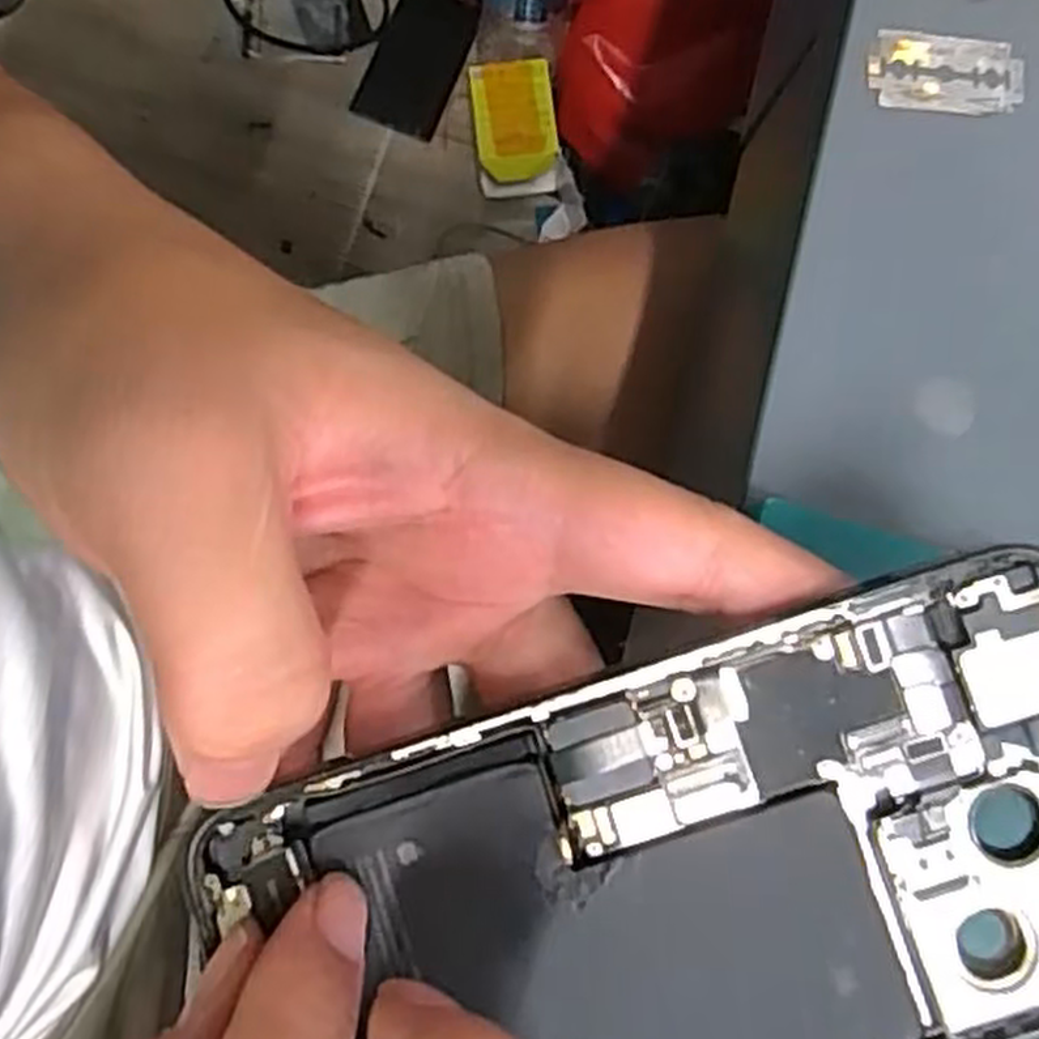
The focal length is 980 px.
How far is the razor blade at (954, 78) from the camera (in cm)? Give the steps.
Edges: (865, 68), (1024, 81)
Physical size ≈ 4.2 cm
Size in the image = √((1024 − 865)² + (81 − 68)²) = 160 px
Depth = focal length × physical size / size in the image = 980 × 4.2 / 160 = 25.7 cm
